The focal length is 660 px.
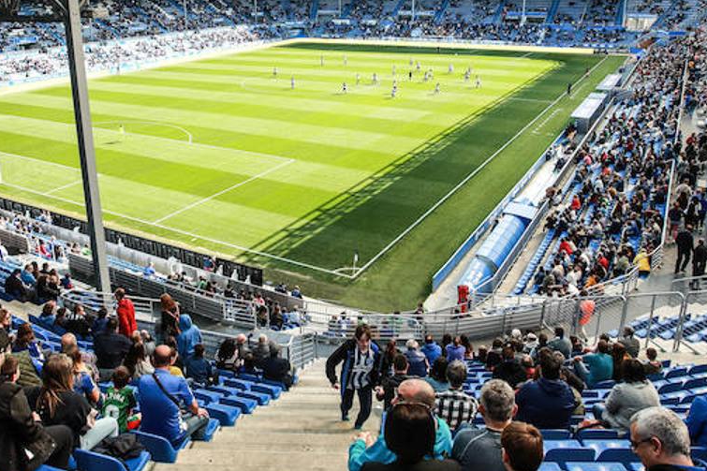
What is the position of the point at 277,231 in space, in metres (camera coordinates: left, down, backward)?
(2.55, -0.16, -21.59)

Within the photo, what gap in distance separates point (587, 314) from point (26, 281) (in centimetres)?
1084

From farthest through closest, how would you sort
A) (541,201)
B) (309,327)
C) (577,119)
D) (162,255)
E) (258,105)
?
(258,105) → (577,119) → (541,201) → (162,255) → (309,327)

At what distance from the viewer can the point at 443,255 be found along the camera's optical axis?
20275 millimetres

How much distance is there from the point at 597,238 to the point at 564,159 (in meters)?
9.64

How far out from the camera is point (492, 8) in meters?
76.6

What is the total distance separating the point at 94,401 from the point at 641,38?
6809 centimetres

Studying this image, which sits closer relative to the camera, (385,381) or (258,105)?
(385,381)

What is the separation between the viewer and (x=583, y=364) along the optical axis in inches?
312

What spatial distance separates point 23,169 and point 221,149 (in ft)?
28.4

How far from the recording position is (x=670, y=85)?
1430 inches

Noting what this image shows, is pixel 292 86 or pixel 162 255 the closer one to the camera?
pixel 162 255

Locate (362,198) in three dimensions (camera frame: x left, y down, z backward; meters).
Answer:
(-0.29, -1.44, -24.51)

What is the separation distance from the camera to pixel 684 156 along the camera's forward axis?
21342 millimetres

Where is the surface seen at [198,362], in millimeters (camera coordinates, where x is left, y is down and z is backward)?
(1955, 1577, -8271)

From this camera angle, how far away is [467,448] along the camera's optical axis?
12.3 feet

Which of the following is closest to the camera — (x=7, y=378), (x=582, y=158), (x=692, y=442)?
(x=7, y=378)

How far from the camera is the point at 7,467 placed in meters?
3.74

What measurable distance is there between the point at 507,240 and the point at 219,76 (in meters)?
36.5

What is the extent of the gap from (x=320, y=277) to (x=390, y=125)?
17841 millimetres

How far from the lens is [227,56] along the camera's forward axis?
61608mm

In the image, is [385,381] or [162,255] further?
[162,255]

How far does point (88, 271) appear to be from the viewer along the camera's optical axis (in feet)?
54.7
